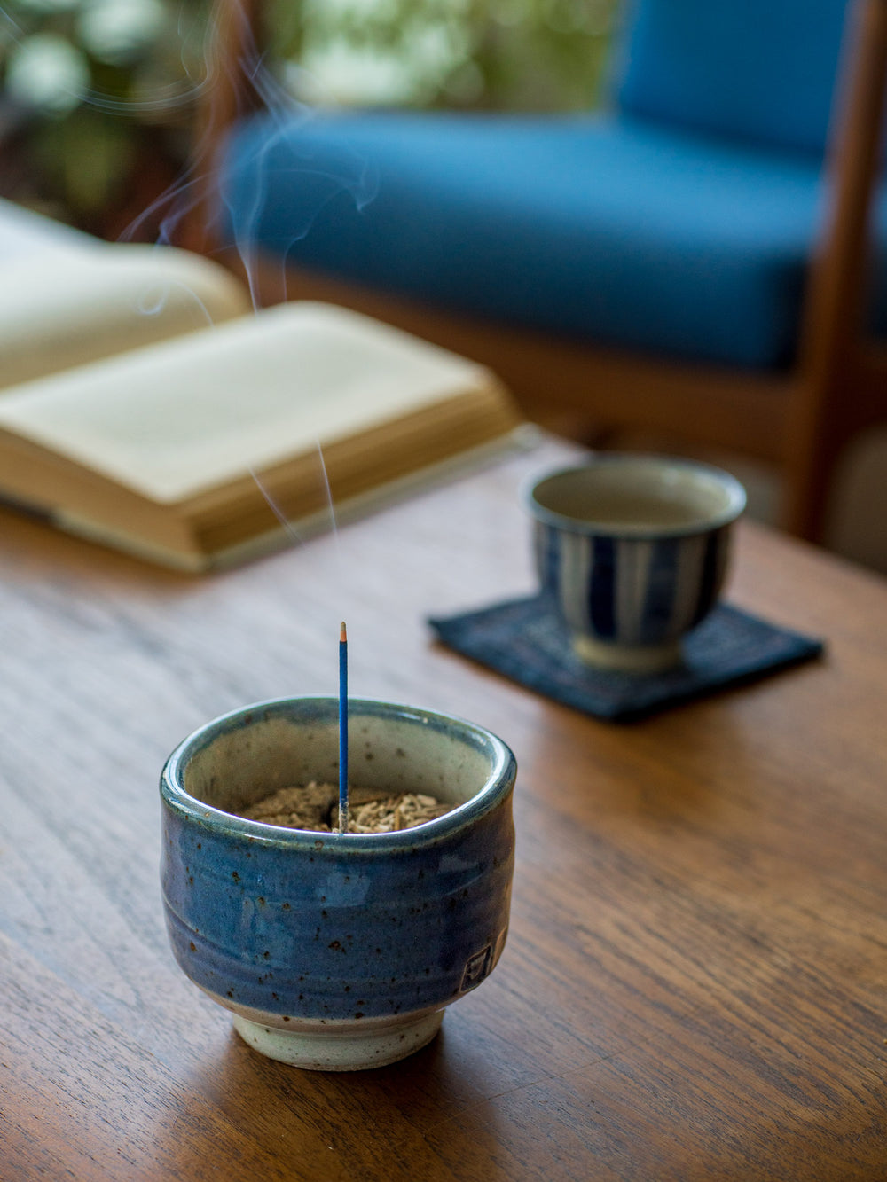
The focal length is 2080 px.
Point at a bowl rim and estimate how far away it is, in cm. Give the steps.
Location: (323, 840)
Edge pixels: (160, 783), (514, 776)
Apparent size = √((514 - 160)² + (783 - 776)²) = 354 px
Actual size ≈ 9.1 cm
Distance = focal length · actual size / apparent size = 2080 · 9.1 / 354 = 53.5 cm
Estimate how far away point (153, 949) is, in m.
0.607
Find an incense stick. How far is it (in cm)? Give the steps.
Location: (343, 730)
Edge pixels: (343, 621), (343, 831)
Apparent size = 831 - 621 = 210 px
Actual size ≈ 5.5 cm
Distance = focal length · actual size / apparent size = 2080 · 5.5 / 210 = 54.5 cm
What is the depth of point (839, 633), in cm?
82.6
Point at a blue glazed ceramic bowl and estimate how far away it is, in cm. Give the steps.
Location: (335, 893)
Edge pixels: (335, 701), (335, 1067)
Apparent size = 1067 - 701 = 366 px
Actual size ≈ 9.3 cm
Distance = focal length · actual size / apparent size = 2080 · 9.3 / 366 = 52.9 cm
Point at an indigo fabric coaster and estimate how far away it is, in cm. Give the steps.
Location: (609, 689)
Edge pixels: (439, 636), (819, 653)
Apparent size = √((819 - 439)² + (653 - 636)²) = 380 px
Actual size ≈ 14.6 cm
Distance = focal length · actual size / apparent size = 2080 · 14.6 / 380 = 79.9 cm
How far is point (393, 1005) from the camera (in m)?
0.527
